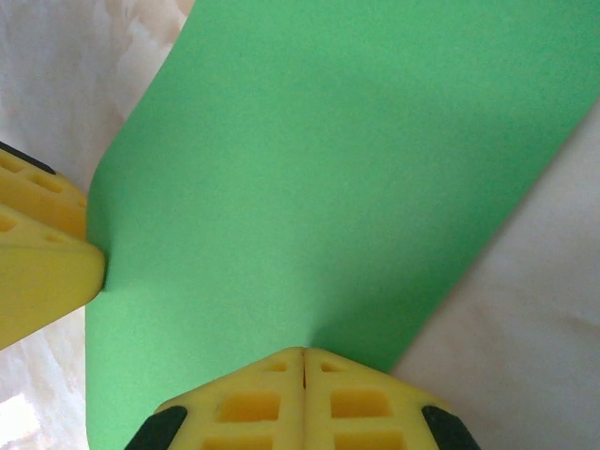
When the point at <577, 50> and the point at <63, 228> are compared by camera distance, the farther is the point at <63, 228>.
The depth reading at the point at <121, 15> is 12.1 centimeters.
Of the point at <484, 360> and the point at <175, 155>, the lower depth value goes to the point at <484, 360>.
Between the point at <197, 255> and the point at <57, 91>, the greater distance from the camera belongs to the point at <57, 91>.
